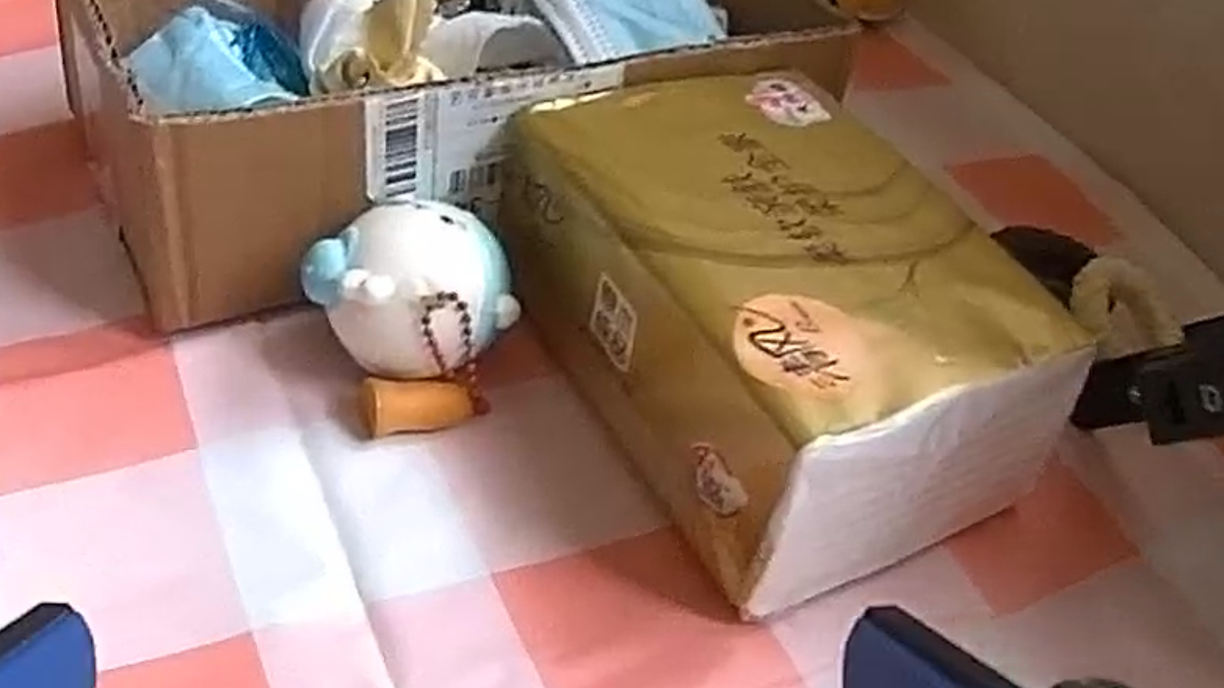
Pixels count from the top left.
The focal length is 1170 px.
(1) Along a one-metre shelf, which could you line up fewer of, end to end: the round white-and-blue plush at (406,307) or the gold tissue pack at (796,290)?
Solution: the gold tissue pack
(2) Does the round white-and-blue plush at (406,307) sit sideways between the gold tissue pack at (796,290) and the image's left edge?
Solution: yes
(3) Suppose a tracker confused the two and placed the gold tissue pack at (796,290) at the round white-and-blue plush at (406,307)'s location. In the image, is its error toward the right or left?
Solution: left
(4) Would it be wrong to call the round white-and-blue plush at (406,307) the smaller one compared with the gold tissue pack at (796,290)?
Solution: no
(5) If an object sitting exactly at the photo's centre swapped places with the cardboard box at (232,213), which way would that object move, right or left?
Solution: left
